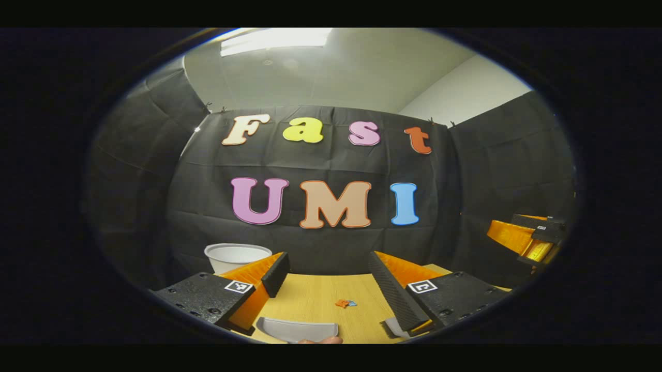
additional distance the point at [402, 256] beyond the point at [238, 295]: 59.7 centimetres
lens-to-point at [376, 245] distance: 66.1 centimetres
the point at [407, 204] depth estimate: 70.1 centimetres
